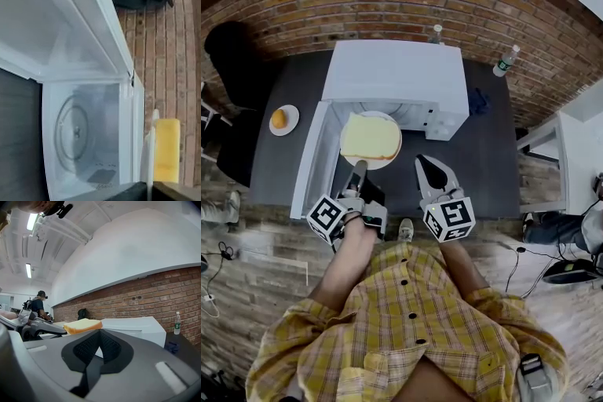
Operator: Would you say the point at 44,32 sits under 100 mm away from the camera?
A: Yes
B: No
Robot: B
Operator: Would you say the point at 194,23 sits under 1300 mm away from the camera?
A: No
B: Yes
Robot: B
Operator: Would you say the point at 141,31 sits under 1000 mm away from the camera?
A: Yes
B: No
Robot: A
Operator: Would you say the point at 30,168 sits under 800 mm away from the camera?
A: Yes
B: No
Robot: A
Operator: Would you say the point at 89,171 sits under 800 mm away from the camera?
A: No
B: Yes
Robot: B
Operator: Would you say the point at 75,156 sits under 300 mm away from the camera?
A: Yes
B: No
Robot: B
